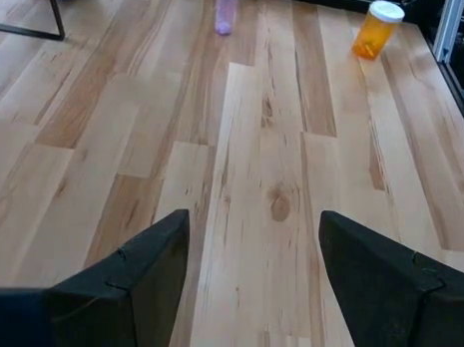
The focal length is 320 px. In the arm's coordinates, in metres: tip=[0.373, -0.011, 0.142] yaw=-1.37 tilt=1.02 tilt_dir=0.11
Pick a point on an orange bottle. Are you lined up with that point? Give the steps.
Orange bottle: pixel (385, 14)
Spot straight below the gripper: (214, 331)
Gap right in the image ≈ 0.207 m
Gap up in the image ≈ 0.374 m
Image right, in the arm's axes = (cos(yaw), sin(yaw)) = (cos(-1.37), sin(-1.37)) = (0.199, -0.980)
Image up, in the arm's axes = (-sin(yaw), cos(yaw)) = (0.980, 0.199)
Move = gap right * image right + gap up * image up = 0.207 * (0.199, -0.980) + 0.374 * (0.980, 0.199) = (0.408, -0.128) m
Target = tip + move = (0.373, -0.011) + (0.408, -0.128) = (0.781, -0.139) m
Distance to move = sqrt(0.408^2 + (-0.128)^2) = 0.428 m
Lined up (within 0.02 m)? 0.428 >= 0.02, so no
